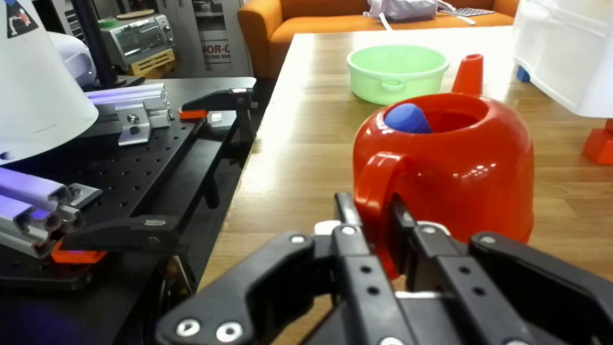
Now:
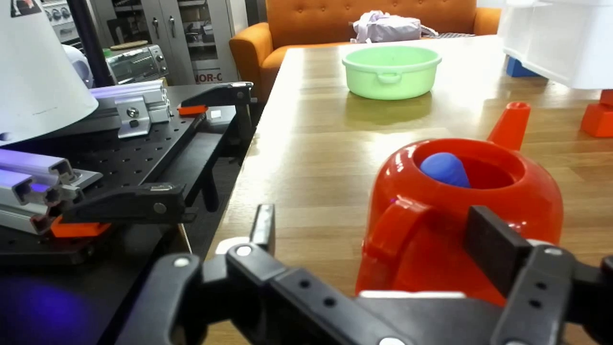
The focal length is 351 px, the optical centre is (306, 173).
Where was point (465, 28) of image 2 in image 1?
[484, 2]
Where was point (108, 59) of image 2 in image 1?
[114, 30]
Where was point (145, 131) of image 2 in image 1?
[145, 139]
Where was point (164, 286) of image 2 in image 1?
on the gripper
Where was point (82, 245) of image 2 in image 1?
[81, 272]
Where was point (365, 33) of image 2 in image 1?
[378, 7]
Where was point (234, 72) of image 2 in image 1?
[242, 44]
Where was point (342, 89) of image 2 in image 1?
[347, 89]
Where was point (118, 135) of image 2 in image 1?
[118, 142]
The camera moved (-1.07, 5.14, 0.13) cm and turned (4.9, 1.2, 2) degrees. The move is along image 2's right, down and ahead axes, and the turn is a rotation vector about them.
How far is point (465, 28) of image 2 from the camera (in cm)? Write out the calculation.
Same point in image 1: (484, 2)
Lens distortion: small
Without the rotation = (484, 2) rotated by (-4.9, -1.2, -2) degrees = (463, 34)
Parallax in y = 34 − 28 = 6 px, too small to triangulate
Estimated depth ≈ 289.7 cm
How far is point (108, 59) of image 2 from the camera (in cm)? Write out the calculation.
Same point in image 1: (114, 30)
Lens distortion: small
Without the rotation = (114, 30) rotated by (-4.9, -1.2, -2) degrees = (106, 69)
Parallax in y = 69 − 59 = 10 px
Pixels from centre = 69 − 173 = -104 px
Depth = (focal length × move down − pixels from centre × move ahead) ÷ parallax = (351 × 5.14 − (-104) × 0.13) ÷ 10 = (1804.14 − (-13.52)) ÷ 10 = 1817.66 ÷ 10 = 181.8 cm
